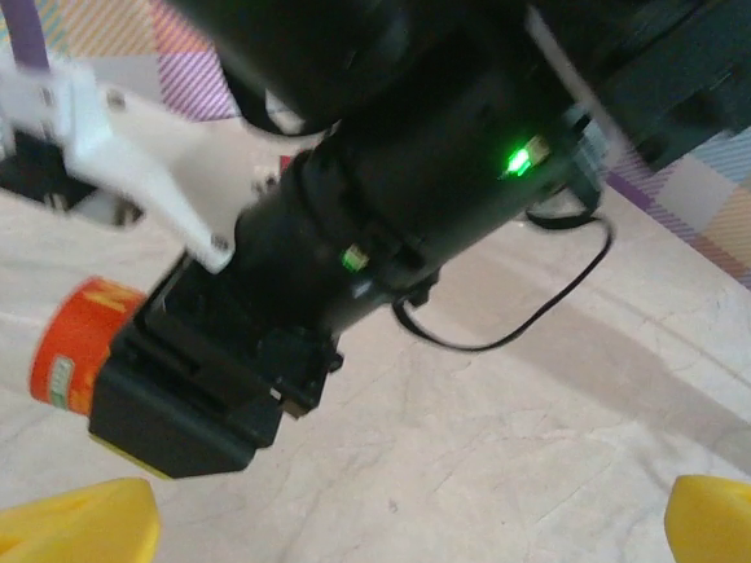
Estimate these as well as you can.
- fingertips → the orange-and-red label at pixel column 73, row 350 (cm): 17
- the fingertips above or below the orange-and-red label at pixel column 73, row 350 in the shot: below
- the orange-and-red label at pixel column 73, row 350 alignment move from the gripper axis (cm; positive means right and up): -13, -3
